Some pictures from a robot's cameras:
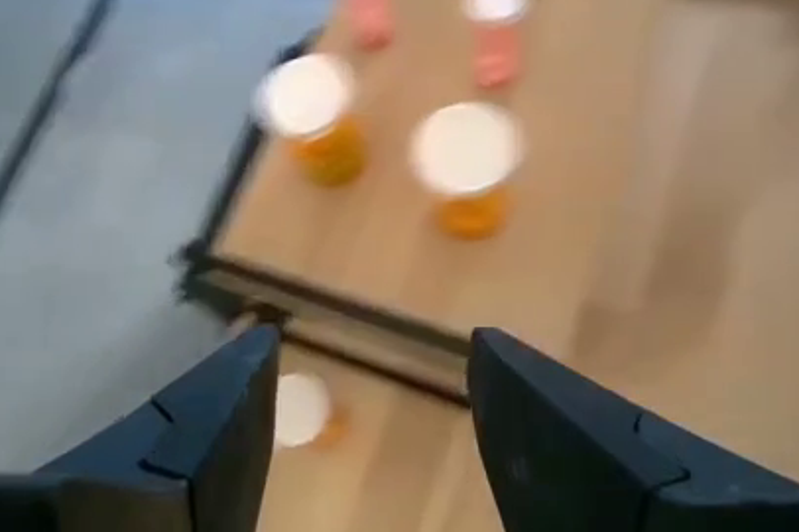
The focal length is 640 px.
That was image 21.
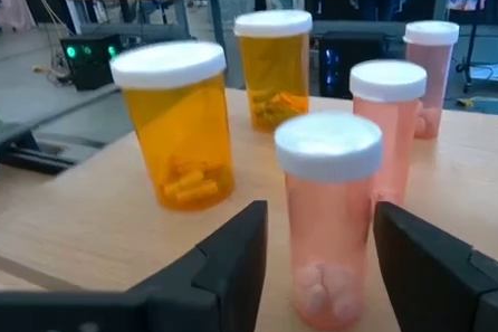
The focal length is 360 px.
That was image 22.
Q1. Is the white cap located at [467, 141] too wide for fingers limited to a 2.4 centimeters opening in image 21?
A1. yes

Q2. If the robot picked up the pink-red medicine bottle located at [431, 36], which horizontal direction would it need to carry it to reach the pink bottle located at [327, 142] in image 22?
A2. left

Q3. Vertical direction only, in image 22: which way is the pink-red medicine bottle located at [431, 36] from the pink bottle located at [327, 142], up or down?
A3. up

